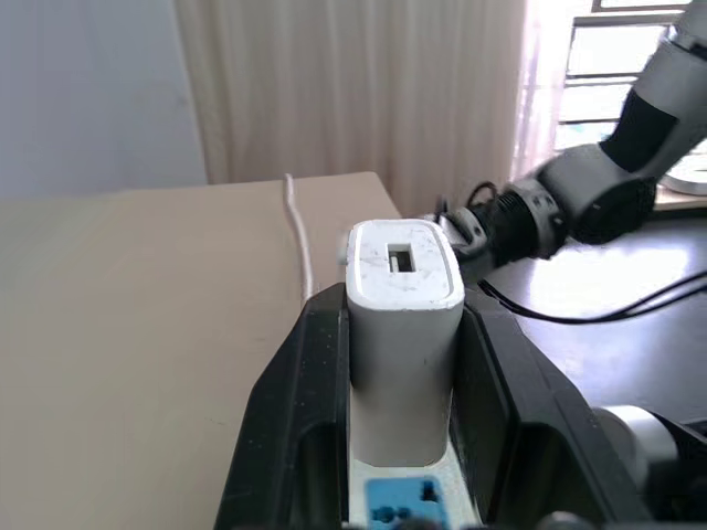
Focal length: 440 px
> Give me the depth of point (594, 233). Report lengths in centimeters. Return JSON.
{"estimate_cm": 33.0}
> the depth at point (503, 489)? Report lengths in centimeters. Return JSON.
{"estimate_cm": 6.6}
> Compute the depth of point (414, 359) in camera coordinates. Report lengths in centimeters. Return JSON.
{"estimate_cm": 8.3}
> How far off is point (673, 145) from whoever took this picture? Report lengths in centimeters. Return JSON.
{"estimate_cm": 28.8}
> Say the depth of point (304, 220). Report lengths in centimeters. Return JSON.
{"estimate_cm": 56.1}
